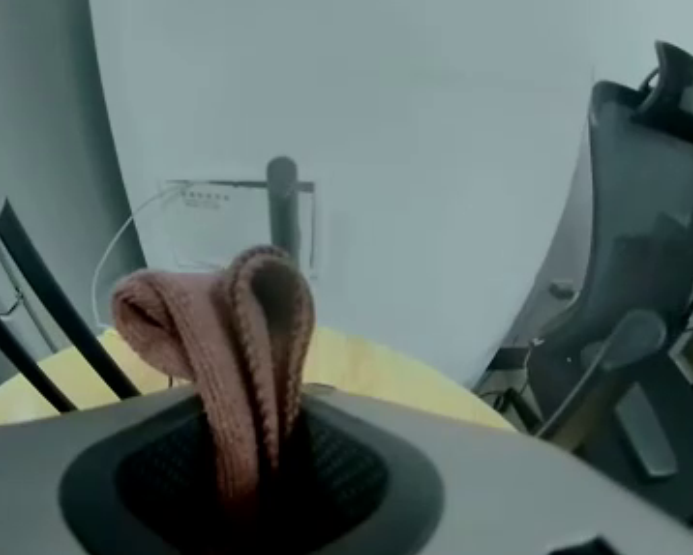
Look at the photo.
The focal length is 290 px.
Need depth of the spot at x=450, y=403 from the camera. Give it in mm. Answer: 283 mm.
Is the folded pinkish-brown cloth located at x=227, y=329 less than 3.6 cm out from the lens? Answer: No.
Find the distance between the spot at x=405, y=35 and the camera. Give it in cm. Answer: 35.8 cm.
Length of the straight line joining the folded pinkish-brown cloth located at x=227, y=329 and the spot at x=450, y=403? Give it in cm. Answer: 26.8 cm.
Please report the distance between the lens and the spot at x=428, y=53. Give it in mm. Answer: 376 mm.
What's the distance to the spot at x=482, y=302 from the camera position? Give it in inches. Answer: 26.5 in.
